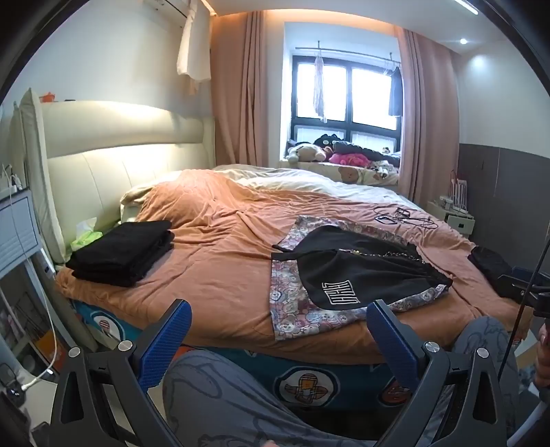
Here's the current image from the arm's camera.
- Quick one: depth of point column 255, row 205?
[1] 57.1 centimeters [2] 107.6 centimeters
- 2
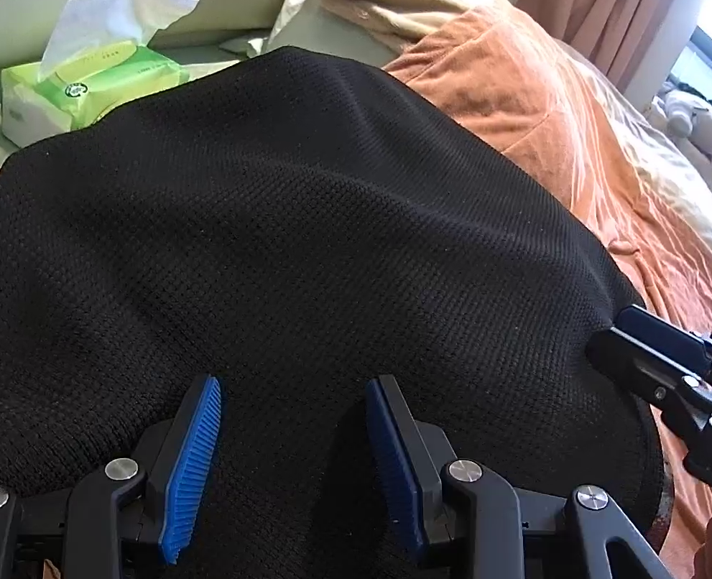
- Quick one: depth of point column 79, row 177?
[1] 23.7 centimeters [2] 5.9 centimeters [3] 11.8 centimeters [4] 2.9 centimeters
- 3
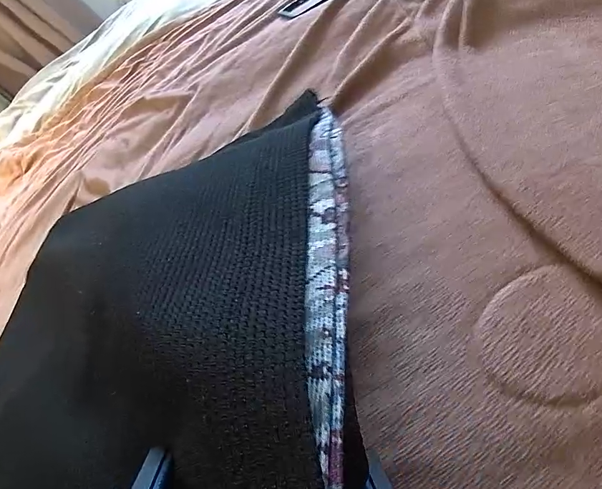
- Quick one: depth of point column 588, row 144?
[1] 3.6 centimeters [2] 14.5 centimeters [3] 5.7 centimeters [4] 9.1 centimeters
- 2
